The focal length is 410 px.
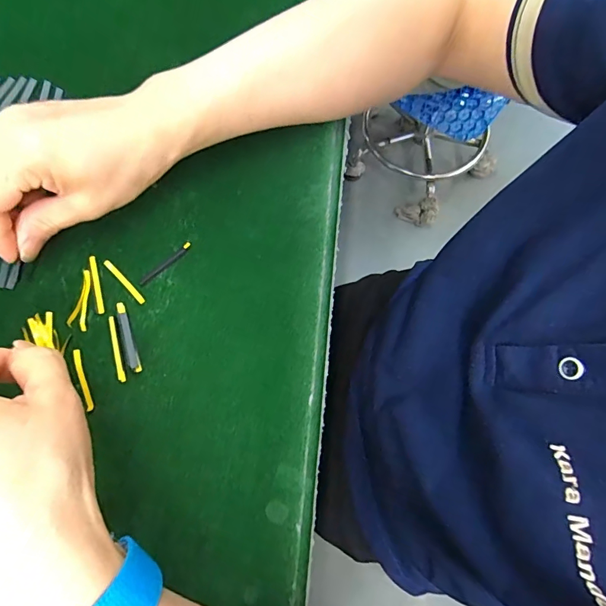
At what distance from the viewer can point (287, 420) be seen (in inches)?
9.46

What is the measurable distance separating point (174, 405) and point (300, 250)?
0.123 m

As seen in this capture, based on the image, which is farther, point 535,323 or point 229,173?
point 229,173

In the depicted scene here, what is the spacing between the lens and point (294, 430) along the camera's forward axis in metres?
0.239

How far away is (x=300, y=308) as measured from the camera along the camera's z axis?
259 millimetres

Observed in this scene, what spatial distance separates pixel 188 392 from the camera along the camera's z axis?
0.245 meters

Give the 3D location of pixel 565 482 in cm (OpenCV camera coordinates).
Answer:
(12.9, 8.8, 20.4)

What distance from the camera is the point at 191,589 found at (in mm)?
214

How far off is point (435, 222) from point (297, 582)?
0.973m

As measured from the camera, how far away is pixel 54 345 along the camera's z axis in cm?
25.2

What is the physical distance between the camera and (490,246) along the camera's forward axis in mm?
280

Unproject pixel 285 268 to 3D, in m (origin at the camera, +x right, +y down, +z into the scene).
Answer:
(-0.011, -0.022, 0.267)

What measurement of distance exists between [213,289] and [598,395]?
0.717 feet

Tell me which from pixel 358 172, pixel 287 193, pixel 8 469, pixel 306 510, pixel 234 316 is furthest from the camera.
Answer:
pixel 358 172

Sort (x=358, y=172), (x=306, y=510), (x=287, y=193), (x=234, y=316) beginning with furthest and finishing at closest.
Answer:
(x=358, y=172) → (x=287, y=193) → (x=234, y=316) → (x=306, y=510)

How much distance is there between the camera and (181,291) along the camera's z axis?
263mm

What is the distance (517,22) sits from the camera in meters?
0.238

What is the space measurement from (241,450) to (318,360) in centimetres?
6.8

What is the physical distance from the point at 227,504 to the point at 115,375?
0.100 metres

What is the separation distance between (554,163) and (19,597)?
1.038 feet

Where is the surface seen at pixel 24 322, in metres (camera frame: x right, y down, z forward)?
(-0.172, 0.012, 0.256)

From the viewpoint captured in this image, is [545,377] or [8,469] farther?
[545,377]

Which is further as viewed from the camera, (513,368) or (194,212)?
(194,212)
